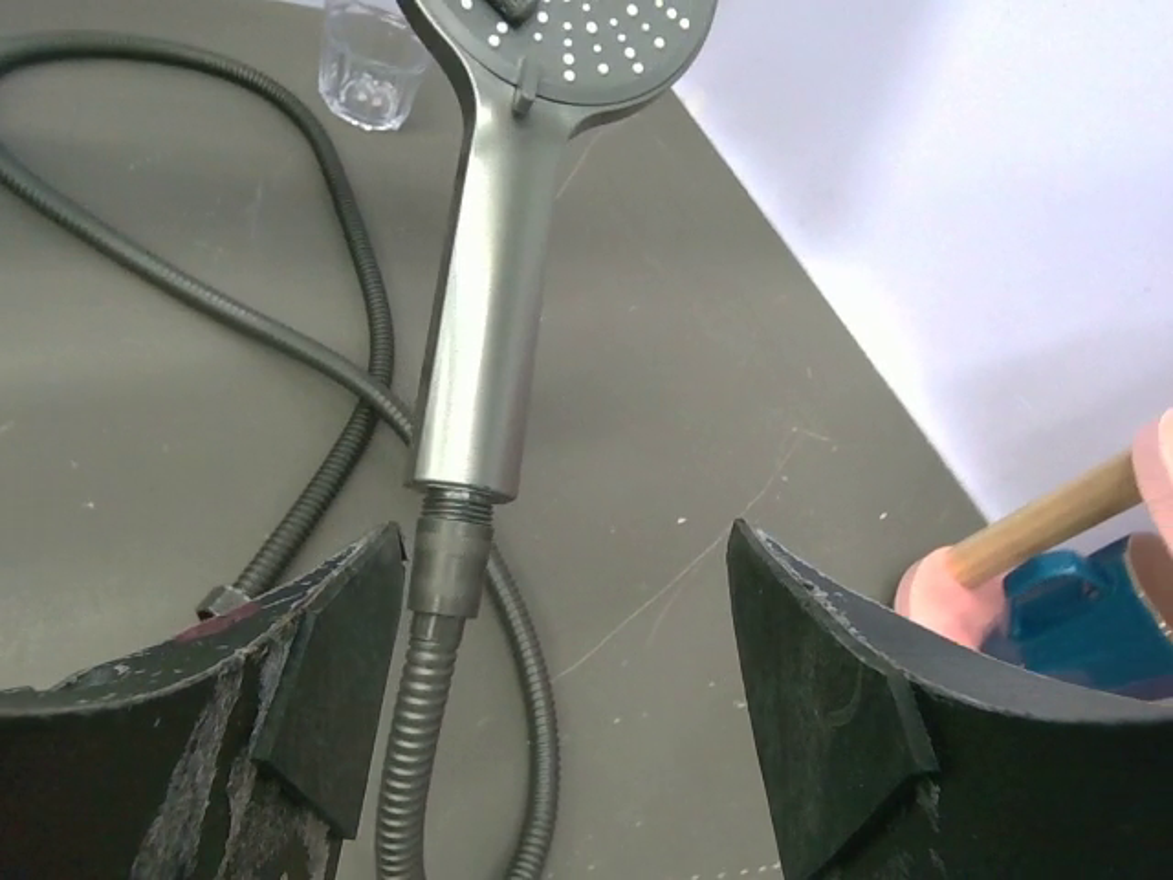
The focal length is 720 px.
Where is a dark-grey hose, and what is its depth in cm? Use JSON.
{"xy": [43, 46], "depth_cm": 43.0}
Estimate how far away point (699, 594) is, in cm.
42.0
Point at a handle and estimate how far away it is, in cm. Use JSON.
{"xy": [482, 340], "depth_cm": 20.8}
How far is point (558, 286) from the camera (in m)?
0.52
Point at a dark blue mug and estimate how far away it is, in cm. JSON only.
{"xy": [1089, 618], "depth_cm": 37.4}
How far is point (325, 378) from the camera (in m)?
0.39
